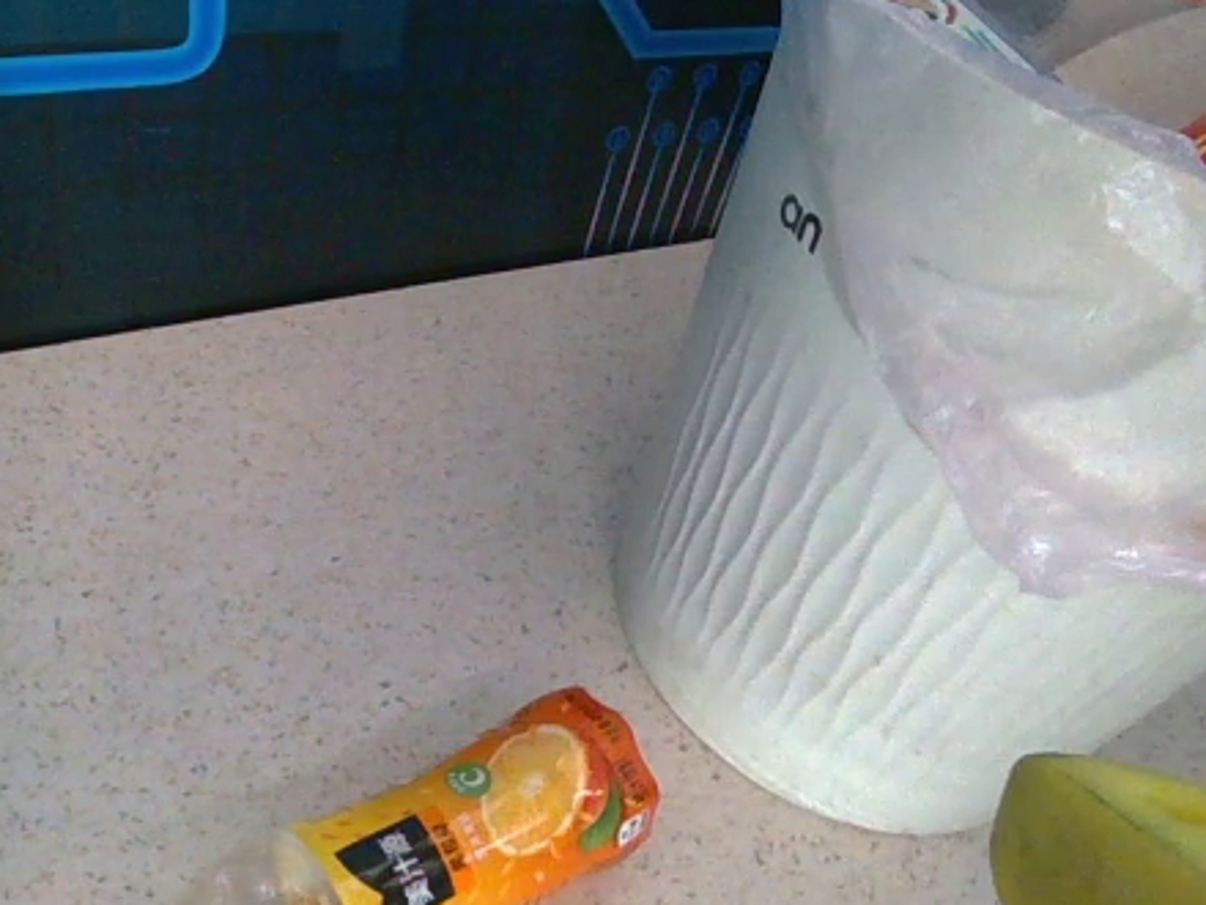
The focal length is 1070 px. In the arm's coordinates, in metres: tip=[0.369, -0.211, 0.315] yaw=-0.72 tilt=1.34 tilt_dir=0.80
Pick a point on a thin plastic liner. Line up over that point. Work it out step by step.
Thin plastic liner: pixel (1111, 388)
Where the gripper would land: below the image
Error right in the image ≈ 0.180 m
Error up in the image ≈ 0.166 m
Image right, in the arm's axes = (cos(yaw), sin(yaw)) = (cos(-0.72), sin(-0.72)) = (0.752, -0.659)
Image up, in the arm's axes = (-sin(yaw), cos(yaw)) = (0.659, 0.752)
Move = error right · image right + error up · image up = 0.180 · (0.752, -0.659) + 0.166 · (0.659, 0.752) = (0.245, 0.006) m
New position = tip + move = (0.369, -0.211) + (0.245, 0.006) = (0.614, -0.205) m
Distance to move = √(0.245² + 0.006²) = 0.245 m
Lined up already (within 0.02 m)? 0.245 ≥ 0.02, so no
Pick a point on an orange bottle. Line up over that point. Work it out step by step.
Orange bottle: pixel (426, 867)
Where the gripper would land: below the image
Error right in the image ≈ 0.034 m
Error up in the image ≈ 0.114 m
Image right, in the arm's axes = (cos(yaw), sin(yaw)) = (cos(-0.72), sin(-0.72)) = (0.752, -0.659)
Image up, in the arm's axes = (-sin(yaw), cos(yaw)) = (0.659, 0.752)
Move = error right · image right + error up · image up = 0.034 · (0.752, -0.659) + 0.114 · (0.659, 0.752) = (0.101, 0.063) m
New position = tip + move = (0.369, -0.211) + (0.101, 0.063) = (0.470, -0.148) m
Distance to move = √(0.101² + 0.063²) = 0.119 m
Lined up already (within 0.02 m)? 0.119 ≥ 0.02, so no
